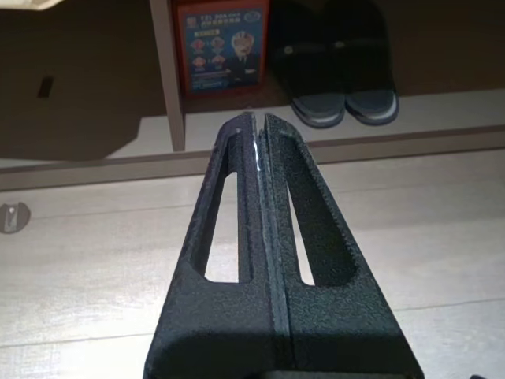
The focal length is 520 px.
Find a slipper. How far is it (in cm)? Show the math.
Position in the image: (300, 58)
Edge pixels: (275, 74), (330, 52)
Span in pixels = √((330 - 275)² + (74 - 52)²) = 59 px
True span ≈ 9.9 cm
Depth = focal length · true span / span in pixels = 520 · 9.9 / 59 = 87.3 cm
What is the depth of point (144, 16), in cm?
95.3
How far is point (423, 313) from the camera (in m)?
0.733
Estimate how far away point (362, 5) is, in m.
0.920
